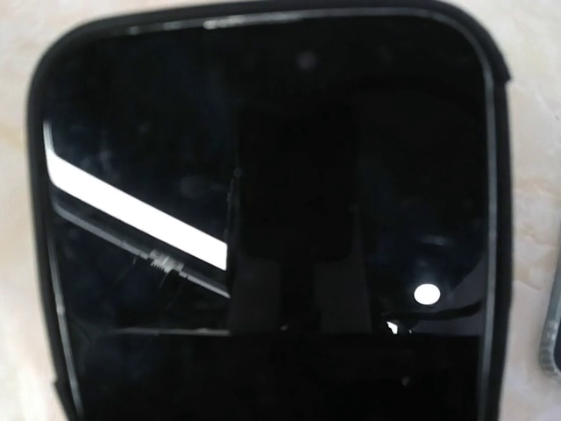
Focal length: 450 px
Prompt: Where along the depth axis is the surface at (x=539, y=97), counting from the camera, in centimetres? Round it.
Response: Around 27 centimetres.

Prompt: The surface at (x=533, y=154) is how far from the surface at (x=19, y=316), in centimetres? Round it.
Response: Just about 30 centimetres.

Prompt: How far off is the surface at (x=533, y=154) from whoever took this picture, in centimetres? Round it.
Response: The depth is 25 centimetres.

